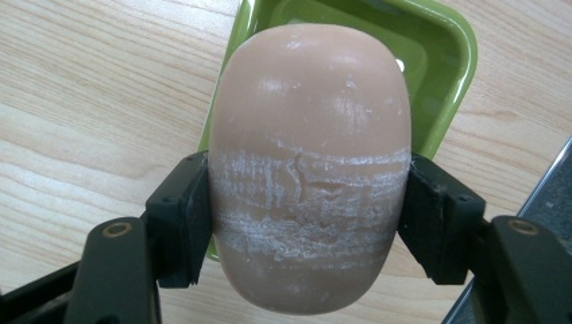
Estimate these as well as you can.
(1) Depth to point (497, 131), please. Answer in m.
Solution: 0.157
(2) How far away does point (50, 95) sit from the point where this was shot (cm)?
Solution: 14.3
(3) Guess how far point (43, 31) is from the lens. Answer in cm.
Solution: 13.5
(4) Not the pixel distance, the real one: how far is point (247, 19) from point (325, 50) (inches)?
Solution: 2.0
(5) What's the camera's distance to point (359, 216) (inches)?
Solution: 3.0
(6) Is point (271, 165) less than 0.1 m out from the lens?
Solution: yes
